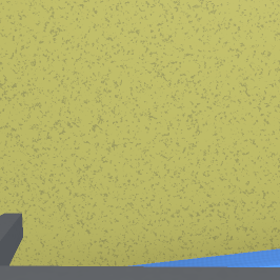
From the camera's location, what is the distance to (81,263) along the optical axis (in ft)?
0.68

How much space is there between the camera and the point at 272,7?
0.18 metres

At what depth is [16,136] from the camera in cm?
19.6

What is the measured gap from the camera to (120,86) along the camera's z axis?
0.19 m

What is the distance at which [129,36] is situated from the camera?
0.599 ft

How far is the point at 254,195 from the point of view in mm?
195
